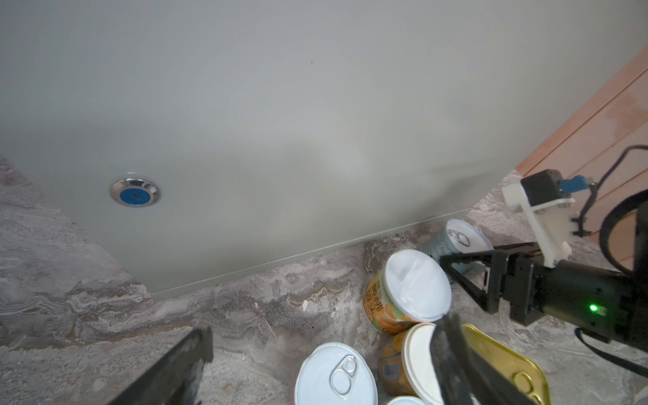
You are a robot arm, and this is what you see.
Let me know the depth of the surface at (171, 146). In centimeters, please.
13.9cm
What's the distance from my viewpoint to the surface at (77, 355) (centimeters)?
23.2cm
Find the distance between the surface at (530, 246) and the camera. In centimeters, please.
28.1cm
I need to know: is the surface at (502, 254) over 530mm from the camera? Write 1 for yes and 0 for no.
0
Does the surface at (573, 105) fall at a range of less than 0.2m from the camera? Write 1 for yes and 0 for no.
0
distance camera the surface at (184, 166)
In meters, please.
0.152m
